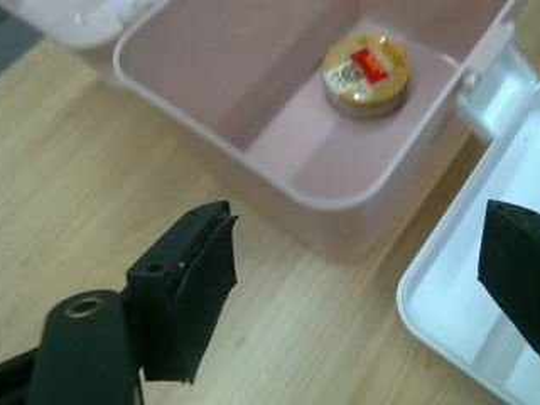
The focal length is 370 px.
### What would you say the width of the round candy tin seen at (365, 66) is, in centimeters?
6.6 cm

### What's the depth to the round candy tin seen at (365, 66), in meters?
0.290 m

